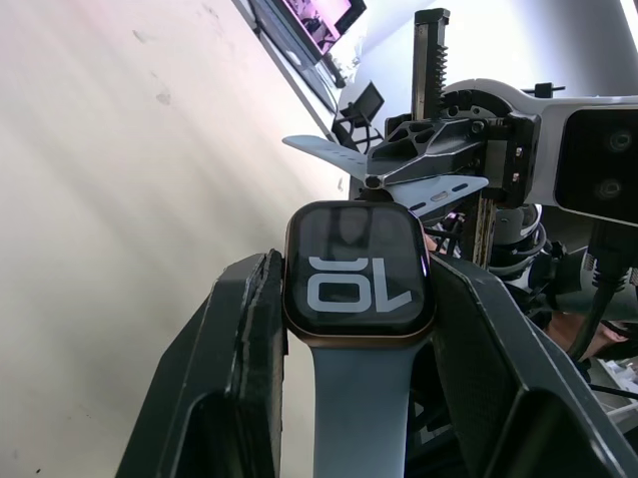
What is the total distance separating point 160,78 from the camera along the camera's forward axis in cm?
23.9

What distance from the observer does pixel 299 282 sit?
90 mm

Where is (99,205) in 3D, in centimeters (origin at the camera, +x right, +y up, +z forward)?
(-8.3, 1.3, 14.8)

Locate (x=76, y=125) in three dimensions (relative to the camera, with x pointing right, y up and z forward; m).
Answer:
(-0.099, 0.046, 0.159)

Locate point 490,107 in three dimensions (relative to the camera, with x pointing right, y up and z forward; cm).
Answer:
(7.2, 5.5, 16.3)

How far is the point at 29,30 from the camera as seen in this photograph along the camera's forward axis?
0.547ft

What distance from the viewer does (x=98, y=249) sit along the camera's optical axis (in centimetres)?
13.7

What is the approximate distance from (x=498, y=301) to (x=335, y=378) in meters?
0.040

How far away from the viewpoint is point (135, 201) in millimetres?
165

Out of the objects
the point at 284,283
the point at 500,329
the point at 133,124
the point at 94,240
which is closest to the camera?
the point at 500,329

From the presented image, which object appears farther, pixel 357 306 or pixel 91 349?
pixel 91 349

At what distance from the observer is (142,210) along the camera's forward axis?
0.166 meters

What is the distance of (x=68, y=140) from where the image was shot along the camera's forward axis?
15.1 centimetres

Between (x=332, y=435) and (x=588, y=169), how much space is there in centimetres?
13.2

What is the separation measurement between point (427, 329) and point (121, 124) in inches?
6.72

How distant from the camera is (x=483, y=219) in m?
0.174

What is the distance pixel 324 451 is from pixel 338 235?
5.1 cm

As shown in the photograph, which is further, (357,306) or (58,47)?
(58,47)

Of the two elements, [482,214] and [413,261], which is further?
[482,214]

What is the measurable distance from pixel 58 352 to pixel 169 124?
14.7 centimetres

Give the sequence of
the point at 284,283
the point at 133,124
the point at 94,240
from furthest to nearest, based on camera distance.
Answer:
the point at 133,124, the point at 94,240, the point at 284,283

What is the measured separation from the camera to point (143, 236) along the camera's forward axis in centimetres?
15.8

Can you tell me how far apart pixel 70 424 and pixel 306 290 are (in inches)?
2.95
